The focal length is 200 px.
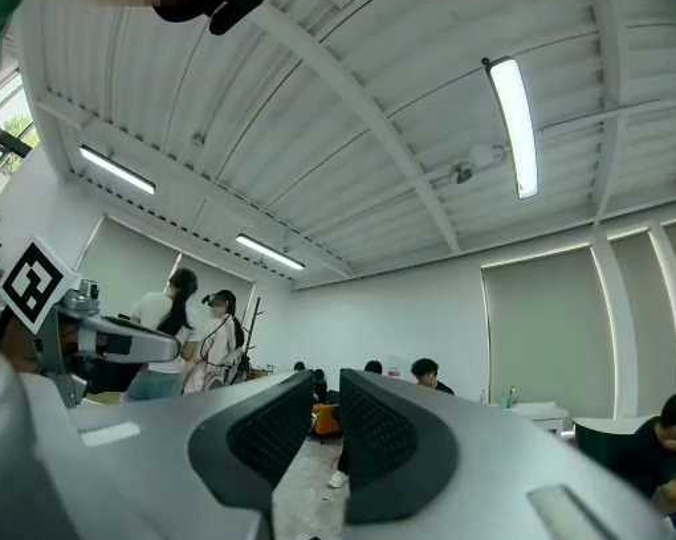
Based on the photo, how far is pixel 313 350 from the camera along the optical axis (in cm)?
368.9

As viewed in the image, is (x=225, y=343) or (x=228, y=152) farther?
(x=228, y=152)

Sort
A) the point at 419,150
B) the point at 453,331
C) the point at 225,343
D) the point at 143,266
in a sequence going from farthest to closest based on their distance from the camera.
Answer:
1. the point at 143,266
2. the point at 453,331
3. the point at 419,150
4. the point at 225,343

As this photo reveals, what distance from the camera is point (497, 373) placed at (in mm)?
1805

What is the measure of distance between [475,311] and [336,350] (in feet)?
7.428

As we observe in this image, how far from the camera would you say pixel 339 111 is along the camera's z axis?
4.295ft

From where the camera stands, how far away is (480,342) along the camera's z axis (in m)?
2.062

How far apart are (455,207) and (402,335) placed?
1820 millimetres

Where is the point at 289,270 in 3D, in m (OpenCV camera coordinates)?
(-1.076, 0.013, 4.381)

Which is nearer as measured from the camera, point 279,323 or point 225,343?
point 225,343

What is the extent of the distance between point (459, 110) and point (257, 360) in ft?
16.079

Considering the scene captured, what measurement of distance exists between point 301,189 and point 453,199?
1646 millimetres

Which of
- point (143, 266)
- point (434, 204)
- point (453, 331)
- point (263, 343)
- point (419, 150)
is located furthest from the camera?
point (263, 343)

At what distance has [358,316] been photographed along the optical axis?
336.6cm

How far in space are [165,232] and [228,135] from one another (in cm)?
268.7

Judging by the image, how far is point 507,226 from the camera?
6.758ft

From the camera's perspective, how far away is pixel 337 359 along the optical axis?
327.2 cm

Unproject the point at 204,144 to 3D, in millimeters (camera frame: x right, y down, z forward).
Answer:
(-1312, -1264, 1578)

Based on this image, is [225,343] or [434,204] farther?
[434,204]

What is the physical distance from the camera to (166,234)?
9.876 ft

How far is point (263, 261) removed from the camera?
410.0cm

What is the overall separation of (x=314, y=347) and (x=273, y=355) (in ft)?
3.724

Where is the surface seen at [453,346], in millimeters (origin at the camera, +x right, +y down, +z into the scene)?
(1450, 940, 2240)
